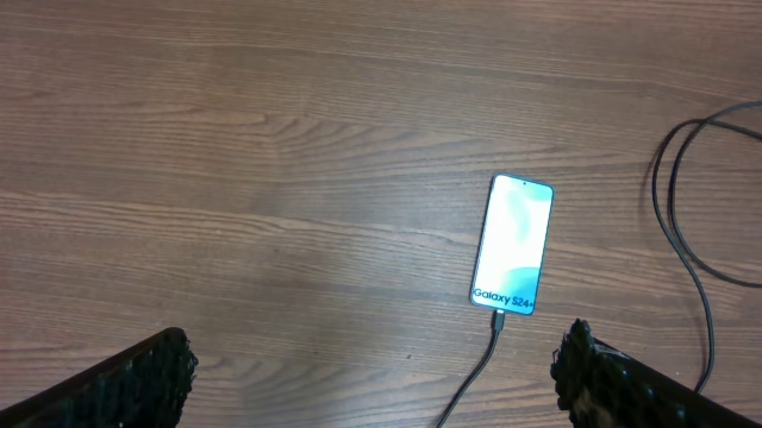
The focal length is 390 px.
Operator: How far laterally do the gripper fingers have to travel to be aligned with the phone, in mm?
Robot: 160 millimetres to the right
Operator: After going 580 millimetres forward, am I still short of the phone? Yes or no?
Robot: no
